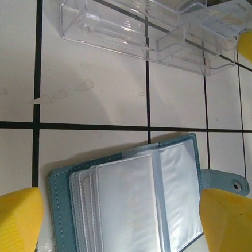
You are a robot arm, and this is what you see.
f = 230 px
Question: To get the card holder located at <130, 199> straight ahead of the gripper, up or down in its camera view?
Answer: Down.

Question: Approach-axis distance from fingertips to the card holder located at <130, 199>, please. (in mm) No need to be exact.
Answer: About 52 millimetres.

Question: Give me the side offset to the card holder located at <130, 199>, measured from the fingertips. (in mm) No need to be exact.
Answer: Right: 8 millimetres.

